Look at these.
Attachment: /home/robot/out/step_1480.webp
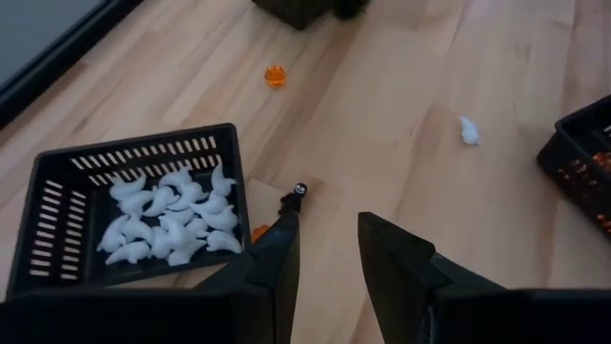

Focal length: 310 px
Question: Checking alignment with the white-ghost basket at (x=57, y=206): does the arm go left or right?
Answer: left

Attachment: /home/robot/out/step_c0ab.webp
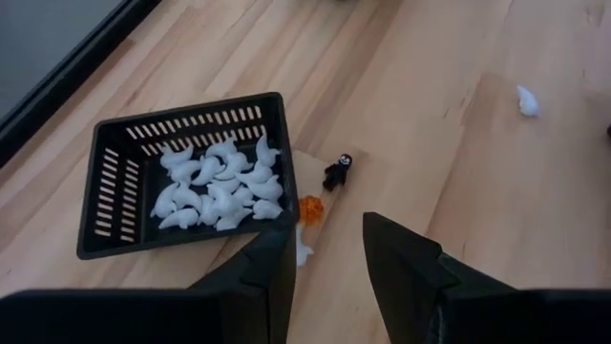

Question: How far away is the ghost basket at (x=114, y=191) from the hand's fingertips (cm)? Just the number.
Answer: 21.7

